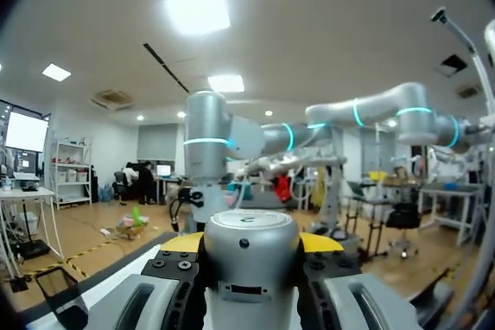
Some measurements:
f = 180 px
Find the true width of the metal cylinder at (207, 118). Use inches. Round it.
4
